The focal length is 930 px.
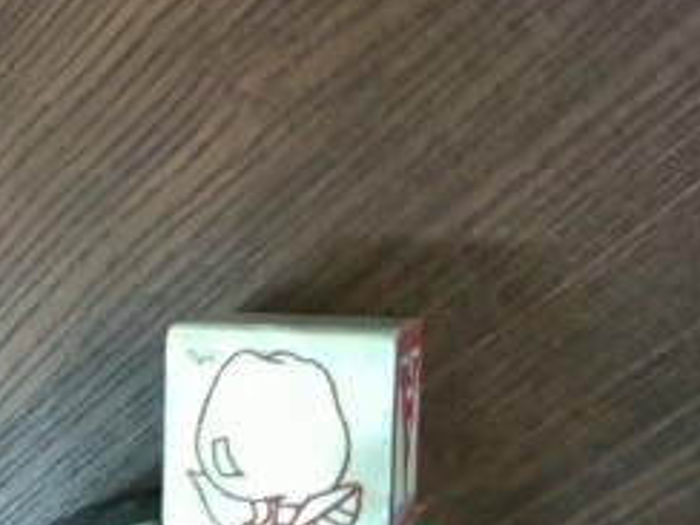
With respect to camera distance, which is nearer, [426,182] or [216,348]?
[216,348]

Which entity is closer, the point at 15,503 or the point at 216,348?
the point at 216,348

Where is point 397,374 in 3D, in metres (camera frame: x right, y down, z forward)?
(0.005, 0.014, 0.116)

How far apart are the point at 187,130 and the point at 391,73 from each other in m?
0.034

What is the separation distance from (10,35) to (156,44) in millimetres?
28

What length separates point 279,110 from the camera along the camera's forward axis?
5.85 inches

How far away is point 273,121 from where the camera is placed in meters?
0.149

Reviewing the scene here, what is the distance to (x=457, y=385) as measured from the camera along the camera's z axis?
0.470 ft

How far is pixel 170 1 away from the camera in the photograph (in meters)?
0.152

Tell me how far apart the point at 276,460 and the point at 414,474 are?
29mm

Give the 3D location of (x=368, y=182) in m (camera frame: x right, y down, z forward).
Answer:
(0.002, -0.012, 0.146)

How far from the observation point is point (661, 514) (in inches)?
5.44

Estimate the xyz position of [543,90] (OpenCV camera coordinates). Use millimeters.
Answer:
(27, -24, 142)

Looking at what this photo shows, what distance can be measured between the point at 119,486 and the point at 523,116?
8.7cm

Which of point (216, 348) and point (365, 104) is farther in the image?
point (365, 104)

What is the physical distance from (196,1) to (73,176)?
36 mm

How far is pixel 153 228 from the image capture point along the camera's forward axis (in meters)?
0.153

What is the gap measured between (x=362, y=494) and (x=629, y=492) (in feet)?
0.147

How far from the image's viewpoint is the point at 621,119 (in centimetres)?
14.0

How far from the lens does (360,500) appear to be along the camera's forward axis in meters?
0.115

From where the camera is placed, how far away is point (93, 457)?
154 mm
